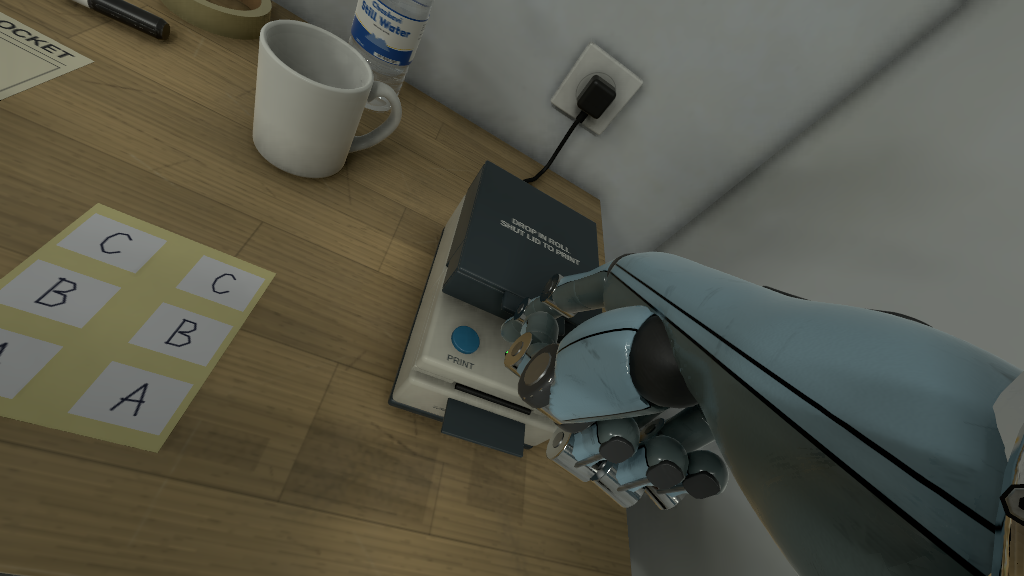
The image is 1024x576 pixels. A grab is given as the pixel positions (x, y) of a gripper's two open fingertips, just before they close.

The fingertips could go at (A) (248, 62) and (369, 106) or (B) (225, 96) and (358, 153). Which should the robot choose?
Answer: A

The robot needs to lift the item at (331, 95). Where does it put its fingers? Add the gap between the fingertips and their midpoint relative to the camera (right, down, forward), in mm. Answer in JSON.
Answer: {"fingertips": [[249, 64], [370, 111]], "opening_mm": 90, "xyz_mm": [-161, -161, 330]}

